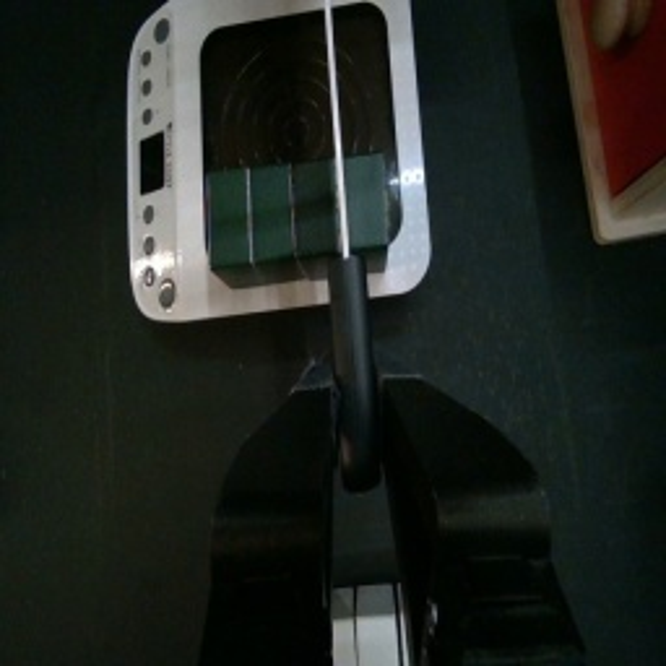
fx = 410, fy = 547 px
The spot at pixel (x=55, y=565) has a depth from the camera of 25.6 centimetres.
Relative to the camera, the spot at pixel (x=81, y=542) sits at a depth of 25.6 centimetres.
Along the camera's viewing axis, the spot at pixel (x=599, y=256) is 24.4 centimetres out.
